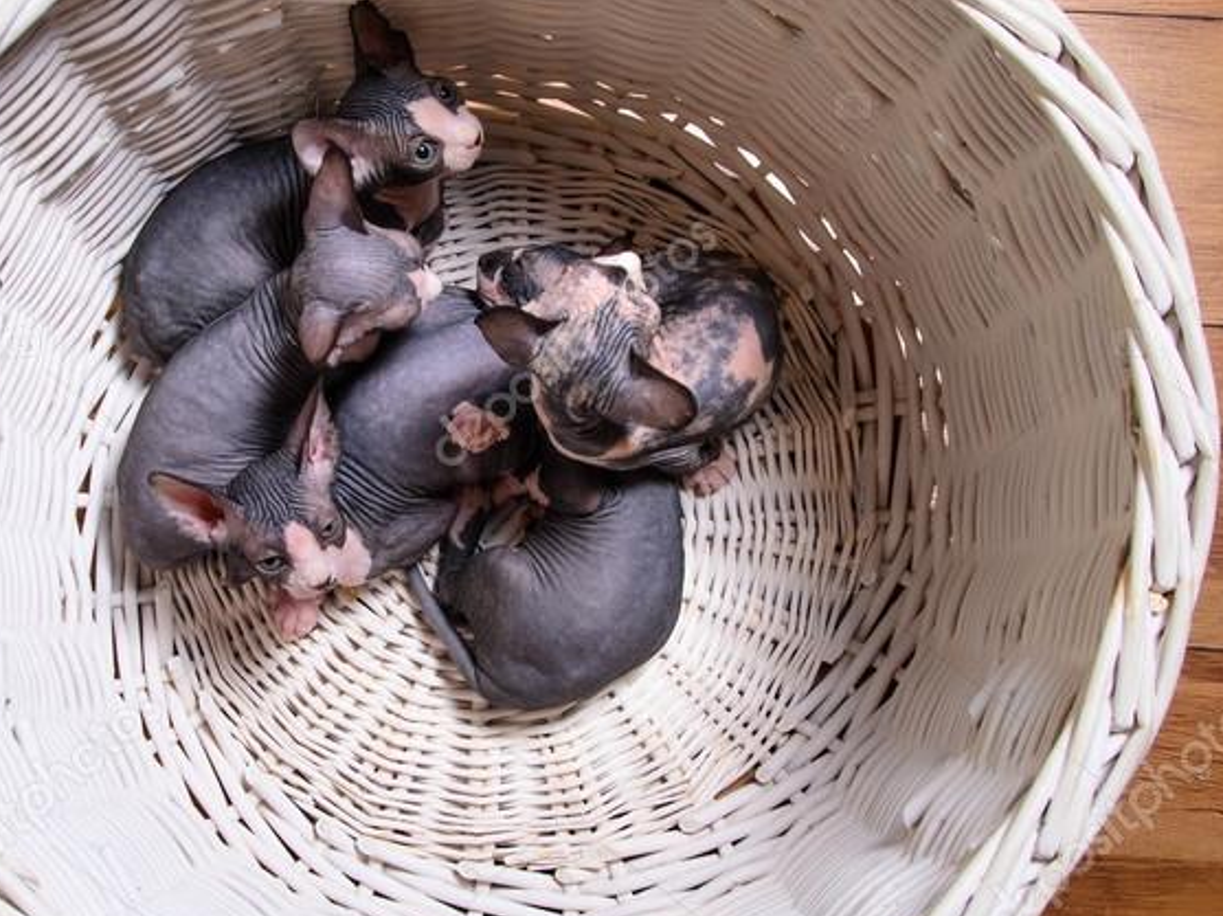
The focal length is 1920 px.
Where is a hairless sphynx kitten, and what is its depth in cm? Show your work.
Position in the image: (273, 192)
Edge pixels: (124, 313), (453, 84)
Size in pixels = √((453 − 124)² + (313 − 84)²) = 401 px
Actual size ≈ 16.2 cm
Distance from the camera = focal length × actual size / size in pixels = 1920 × 16.2 / 401 = 77.6 cm
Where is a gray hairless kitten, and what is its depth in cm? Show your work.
Position in the image: (268, 411)
Edge pixels: (178, 565), (345, 159)
Size in pixels = √((345 − 178)² + (565 − 159)²) = 439 px
Actual size ≈ 17.1 cm
Distance from the camera = focal length × actual size / size in pixels = 1920 × 17.1 / 439 = 74.8 cm
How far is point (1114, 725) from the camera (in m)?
0.599
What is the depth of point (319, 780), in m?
0.781
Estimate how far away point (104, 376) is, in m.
0.804
